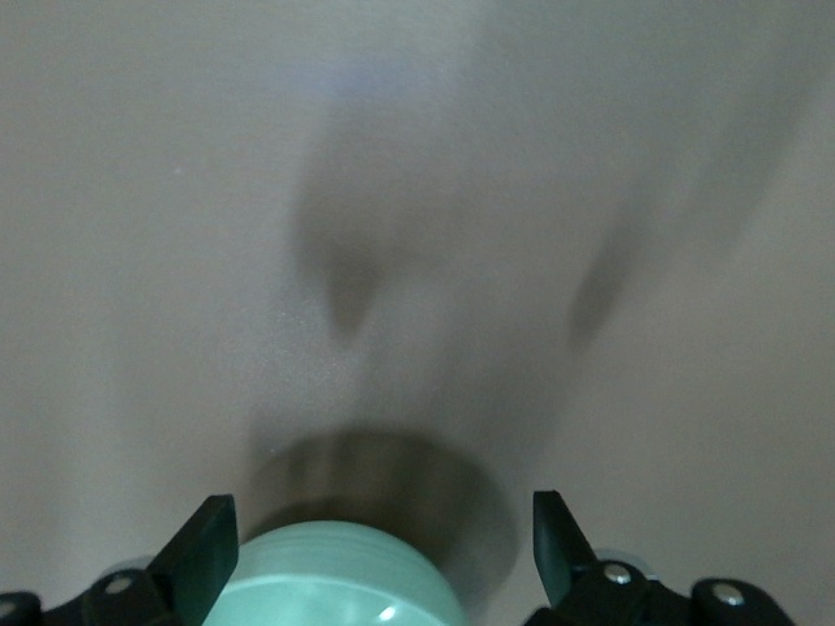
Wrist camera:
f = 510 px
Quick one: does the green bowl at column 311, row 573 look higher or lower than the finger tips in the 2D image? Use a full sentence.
In the 2D image, the green bowl at column 311, row 573 appears lower than the finger tips.
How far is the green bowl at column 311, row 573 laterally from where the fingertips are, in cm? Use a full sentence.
The TCP must translate sideways to align with the green bowl at column 311, row 573, by 2.7 centimeters left.
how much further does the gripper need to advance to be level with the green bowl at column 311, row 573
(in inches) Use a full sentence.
Along the tool axis, the green bowl at column 311, row 573 sits beyond the tool tip by 0.3 inches.
